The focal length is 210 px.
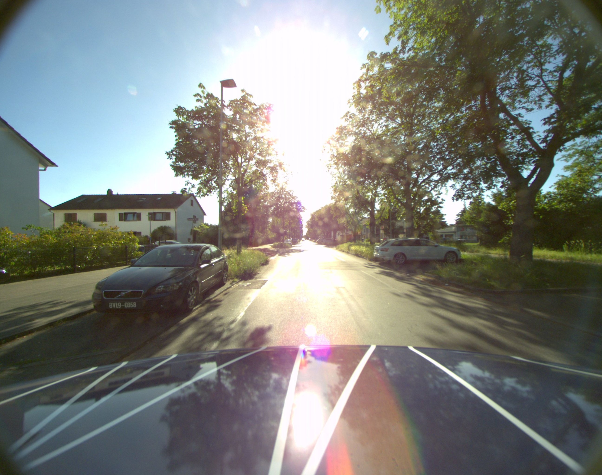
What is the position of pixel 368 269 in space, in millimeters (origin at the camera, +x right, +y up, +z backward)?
(3619, -1629, -11499)

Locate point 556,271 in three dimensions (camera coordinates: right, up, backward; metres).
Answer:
(8.05, -0.99, -6.70)

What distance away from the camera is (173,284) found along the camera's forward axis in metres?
4.35

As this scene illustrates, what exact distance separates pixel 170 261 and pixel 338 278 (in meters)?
6.03

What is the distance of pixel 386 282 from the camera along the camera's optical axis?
8155 millimetres

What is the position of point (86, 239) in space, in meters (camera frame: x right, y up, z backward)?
(-9.60, 0.02, -9.42)

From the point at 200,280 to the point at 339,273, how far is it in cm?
642

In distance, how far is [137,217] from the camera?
101ft

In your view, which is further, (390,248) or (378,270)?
(390,248)

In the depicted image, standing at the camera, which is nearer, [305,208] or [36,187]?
[36,187]

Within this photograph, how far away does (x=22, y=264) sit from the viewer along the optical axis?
7441 mm

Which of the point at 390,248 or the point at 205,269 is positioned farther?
the point at 390,248

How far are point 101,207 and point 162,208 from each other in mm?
9064

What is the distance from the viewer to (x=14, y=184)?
12088mm

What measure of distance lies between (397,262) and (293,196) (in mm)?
29972

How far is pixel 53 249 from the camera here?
8265 millimetres

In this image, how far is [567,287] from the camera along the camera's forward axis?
5.91 metres

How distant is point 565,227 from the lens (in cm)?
1352

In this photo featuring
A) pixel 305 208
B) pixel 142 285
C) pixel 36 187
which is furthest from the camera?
pixel 305 208

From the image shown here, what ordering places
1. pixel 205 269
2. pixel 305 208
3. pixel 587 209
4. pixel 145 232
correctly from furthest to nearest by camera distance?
pixel 305 208, pixel 145 232, pixel 587 209, pixel 205 269

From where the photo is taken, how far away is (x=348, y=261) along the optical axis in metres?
15.0

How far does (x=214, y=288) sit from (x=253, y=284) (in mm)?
1915

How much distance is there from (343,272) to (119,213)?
35529 millimetres
